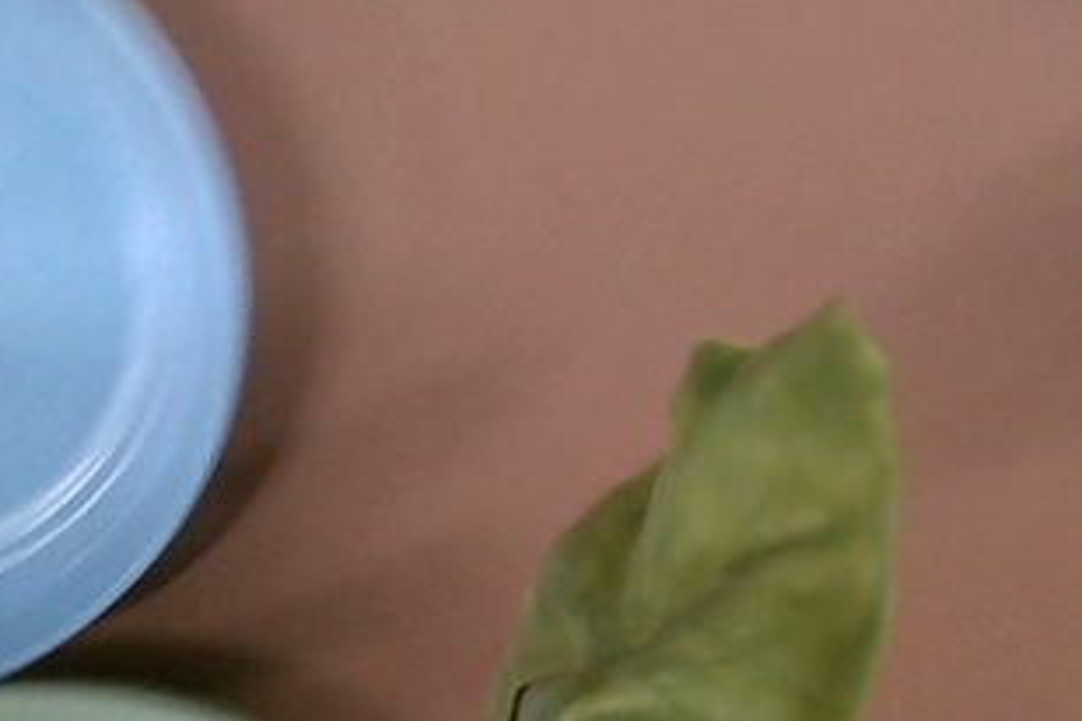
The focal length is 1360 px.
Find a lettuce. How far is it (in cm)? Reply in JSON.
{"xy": [733, 589], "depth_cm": 14.4}
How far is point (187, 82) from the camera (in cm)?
30.3
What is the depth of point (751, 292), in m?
0.334
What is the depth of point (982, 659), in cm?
36.3
